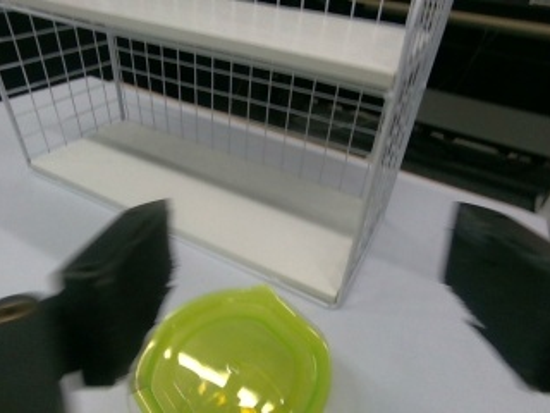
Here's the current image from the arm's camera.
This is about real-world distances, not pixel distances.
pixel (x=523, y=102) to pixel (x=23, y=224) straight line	71.7 in
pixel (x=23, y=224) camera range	14.7 in
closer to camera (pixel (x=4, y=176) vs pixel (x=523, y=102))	pixel (x=4, y=176)
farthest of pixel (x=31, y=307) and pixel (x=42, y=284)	pixel (x=42, y=284)
